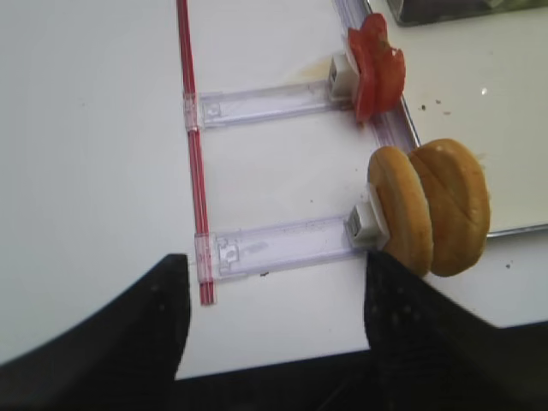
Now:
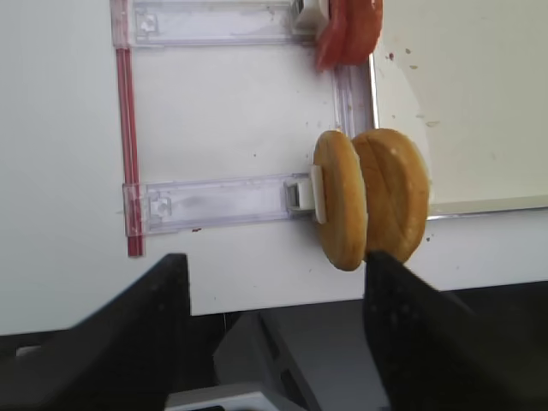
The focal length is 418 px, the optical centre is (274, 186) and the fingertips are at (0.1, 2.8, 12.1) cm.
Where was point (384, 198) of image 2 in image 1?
[441, 194]
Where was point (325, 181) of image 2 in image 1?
[382, 198]
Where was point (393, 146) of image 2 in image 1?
[438, 145]
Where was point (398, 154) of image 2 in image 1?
[444, 149]
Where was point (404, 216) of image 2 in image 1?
[465, 199]
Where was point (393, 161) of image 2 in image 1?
[441, 156]
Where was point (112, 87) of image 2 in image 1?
[185, 160]
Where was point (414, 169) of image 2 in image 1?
[463, 156]
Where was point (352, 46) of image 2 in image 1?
[383, 93]
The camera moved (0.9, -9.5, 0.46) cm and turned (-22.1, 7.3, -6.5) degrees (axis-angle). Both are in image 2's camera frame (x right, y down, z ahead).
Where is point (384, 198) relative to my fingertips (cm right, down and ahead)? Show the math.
Same point in image 1: (441, 194)
Lens distortion: small
Corrected for the turn = (441, 194) rotated by (22.1, -7.3, 6.5) degrees = (397, 46)
Shift in y = 46 − 198 = -152 px
Pixels from centre = 46 − 186 = -140 px
Depth = (focal length × move down − pixels from centre × move ahead) ÷ shift = (418 × (-9.5) − (-140) × 0.46) ÷ (-152) = (-3971 − (-64.4)) ÷ (-152) = -3906.6 ÷ (-152) = 25.7 cm
Right of the camera = (x − centre x) × depth ÷ focal length = (384 − 274) × 25.7 ÷ 418 = 6.8 cm
Down from the camera = (y − centre y) × depth ÷ focal length = (198 − 186) × 25.7 ÷ 418 = 0.7 cm
From the fingertips = (right, down, depth) − fingertips = (6.8, 0.7, 25.7) − (0.1, 2.8, 12.1) = (6.7, -2.1, 13.6) cm
Between the fingers? no
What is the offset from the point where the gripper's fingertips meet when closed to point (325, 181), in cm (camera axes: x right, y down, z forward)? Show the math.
Same point in image 1: (382, 198)
Lens distortion: small
Corrected for the turn = (382, 198) rotated by (22.1, -7.3, 6.5) degrees = (338, 42)
Shift in y = 42 − 181 = -139 px
Pixels from centre = 42 − 186 = -144 px
Depth = (focal length × move down − pixels from centre × move ahead) ÷ shift = (418 × (-9.5) − (-144) × 0.46) ÷ (-139) = (-3971 − (-66.24)) ÷ (-139) = -3904.76 ÷ (-139) = 28.1 cm
Right of the camera = (x − centre x) × depth ÷ focal length = (325 − 274) × 28.1 ÷ 418 = 3.4 cm
Down from the camera = (y − centre y) × depth ÷ focal length = (181 − 186) × 28.1 ÷ 418 = -0.3 cm
From the fingertips = (right, down, depth) − fingertips = (3.4, -0.3, 28.1) − (0.1, 2.8, 12.1) = (3.3, -3.1, 16.0) cm
Between the fingers? no
